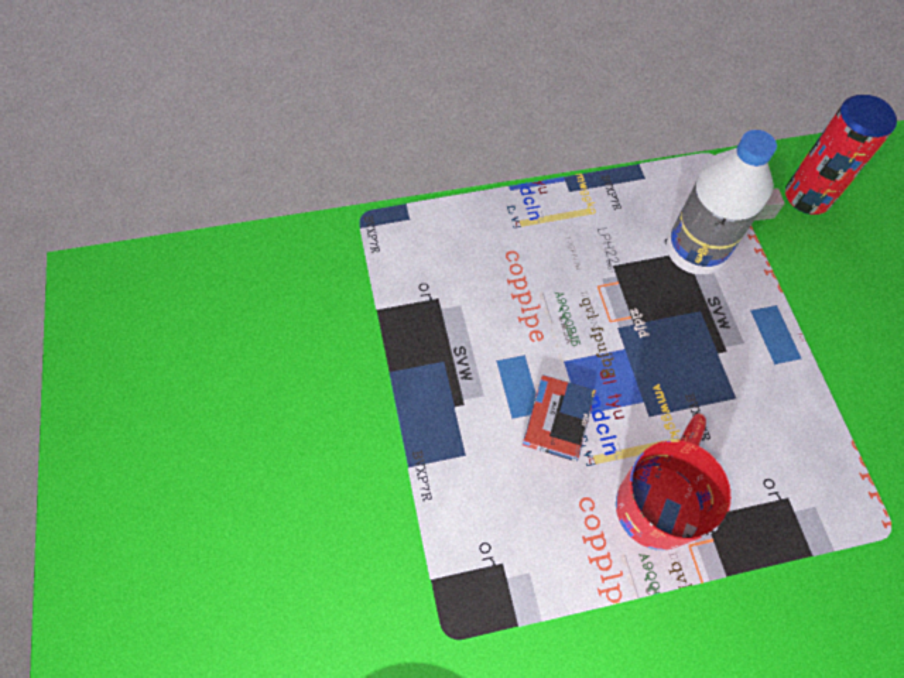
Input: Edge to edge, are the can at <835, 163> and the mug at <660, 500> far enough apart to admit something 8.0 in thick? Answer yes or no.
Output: yes
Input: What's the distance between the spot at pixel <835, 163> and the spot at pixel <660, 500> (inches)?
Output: 15.1 in
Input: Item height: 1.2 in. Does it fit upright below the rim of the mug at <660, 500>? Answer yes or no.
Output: yes
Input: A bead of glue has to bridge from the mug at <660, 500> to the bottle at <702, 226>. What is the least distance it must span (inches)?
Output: 6.9 in
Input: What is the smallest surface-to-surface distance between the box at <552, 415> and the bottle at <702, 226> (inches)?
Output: 7.0 in
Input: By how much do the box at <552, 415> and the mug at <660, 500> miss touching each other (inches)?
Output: 1.7 in
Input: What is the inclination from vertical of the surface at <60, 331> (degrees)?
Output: 90°
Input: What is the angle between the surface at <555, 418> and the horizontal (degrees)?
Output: 0°
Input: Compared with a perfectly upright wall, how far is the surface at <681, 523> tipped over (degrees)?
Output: 90°
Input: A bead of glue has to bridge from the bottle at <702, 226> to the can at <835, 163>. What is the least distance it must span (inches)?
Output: 3.6 in
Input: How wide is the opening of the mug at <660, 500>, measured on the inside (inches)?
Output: 3.2 in
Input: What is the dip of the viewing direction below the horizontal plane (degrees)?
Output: 64°
